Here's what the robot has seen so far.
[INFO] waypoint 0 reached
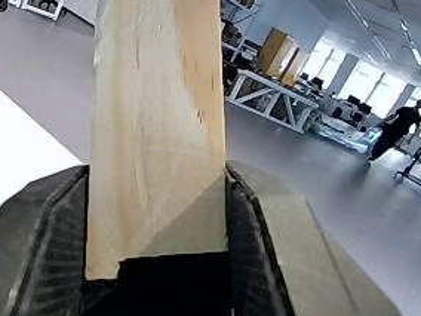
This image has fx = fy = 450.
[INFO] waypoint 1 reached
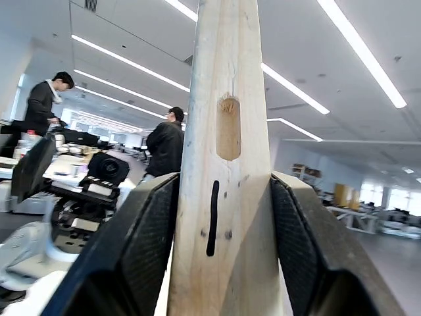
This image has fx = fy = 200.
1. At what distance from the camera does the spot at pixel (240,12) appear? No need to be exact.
5 inches
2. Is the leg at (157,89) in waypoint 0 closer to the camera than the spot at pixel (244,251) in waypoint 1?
Nope
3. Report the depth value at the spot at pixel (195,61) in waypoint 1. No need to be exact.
4 inches
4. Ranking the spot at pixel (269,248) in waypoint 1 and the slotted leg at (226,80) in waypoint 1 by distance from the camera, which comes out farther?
The slotted leg at (226,80) in waypoint 1
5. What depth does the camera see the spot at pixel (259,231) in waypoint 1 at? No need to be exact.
3 inches
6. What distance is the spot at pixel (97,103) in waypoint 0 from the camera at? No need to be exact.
4 inches
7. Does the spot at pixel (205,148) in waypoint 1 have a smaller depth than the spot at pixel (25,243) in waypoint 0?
Nope
